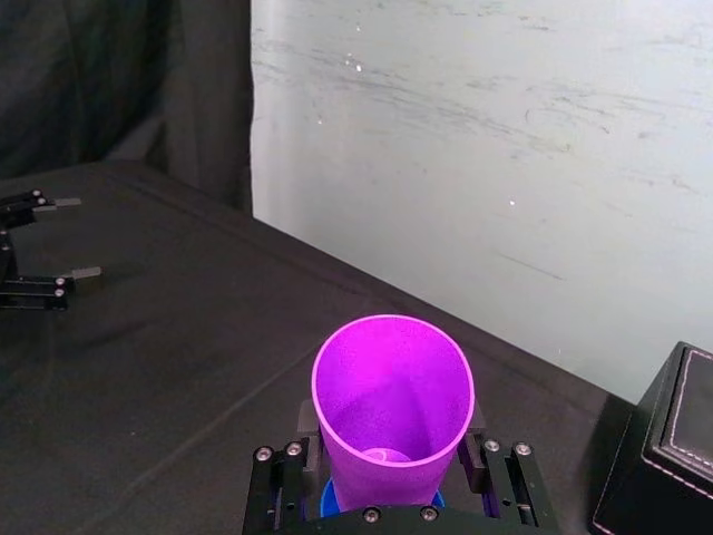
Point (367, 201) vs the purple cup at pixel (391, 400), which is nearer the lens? The purple cup at pixel (391, 400).
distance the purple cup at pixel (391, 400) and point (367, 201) 68.4 cm.
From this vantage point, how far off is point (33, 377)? 36.6 cm.
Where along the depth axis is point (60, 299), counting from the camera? 31.0 cm.
